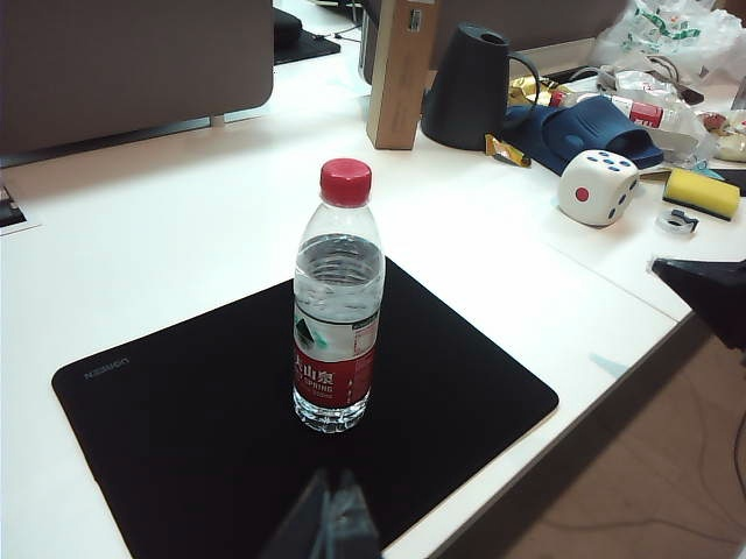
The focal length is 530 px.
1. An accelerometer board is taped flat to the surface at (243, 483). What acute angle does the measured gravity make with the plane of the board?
89 degrees
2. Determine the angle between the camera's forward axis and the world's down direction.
51 degrees
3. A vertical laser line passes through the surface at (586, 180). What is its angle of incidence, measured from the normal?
85 degrees
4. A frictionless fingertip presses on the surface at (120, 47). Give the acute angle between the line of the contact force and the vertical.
87 degrees
